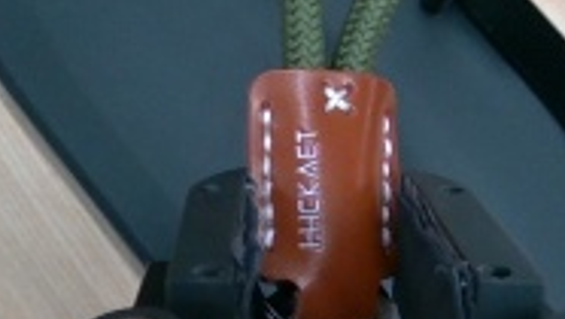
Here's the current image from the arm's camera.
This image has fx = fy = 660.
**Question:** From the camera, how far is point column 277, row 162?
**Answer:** Somewhere near 101 millimeters.

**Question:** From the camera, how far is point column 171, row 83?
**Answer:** Somewhere near 242 millimeters.

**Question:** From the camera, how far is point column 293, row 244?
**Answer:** Somewhere near 98 millimeters.

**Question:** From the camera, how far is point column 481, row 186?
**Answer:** Somewhere near 241 millimeters.

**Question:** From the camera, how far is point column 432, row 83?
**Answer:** Somewhere near 248 millimeters.

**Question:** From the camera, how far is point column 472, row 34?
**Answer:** Somewhere near 252 millimeters.

